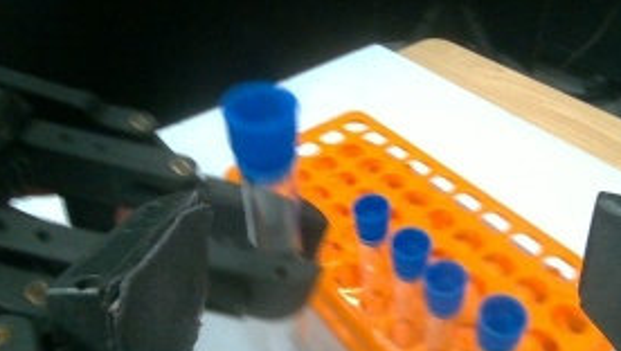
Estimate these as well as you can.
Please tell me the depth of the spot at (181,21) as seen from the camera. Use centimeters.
108.7 centimeters

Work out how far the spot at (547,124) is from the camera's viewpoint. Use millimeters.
460 millimeters

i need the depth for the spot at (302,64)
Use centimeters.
138.9 centimeters

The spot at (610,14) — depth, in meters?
1.297 meters

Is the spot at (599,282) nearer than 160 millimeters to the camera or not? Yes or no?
yes

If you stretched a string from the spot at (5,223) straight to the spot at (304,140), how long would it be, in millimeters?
258 millimeters

